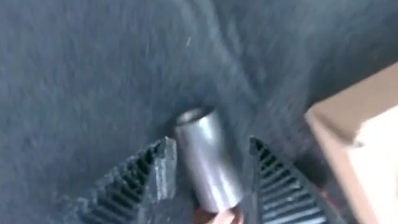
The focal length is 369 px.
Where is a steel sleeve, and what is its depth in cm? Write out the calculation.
Position in the image: (208, 170)
Edge pixels: (191, 110), (224, 211)
Apparent size = √((224 - 191)² + (211 - 110)²) = 106 px
Actual size ≈ 3.9 cm
Distance = focal length · actual size / apparent size = 369 · 3.9 / 106 = 13.6 cm
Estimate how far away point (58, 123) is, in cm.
13.8
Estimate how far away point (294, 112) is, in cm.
14.4
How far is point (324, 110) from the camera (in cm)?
13.6
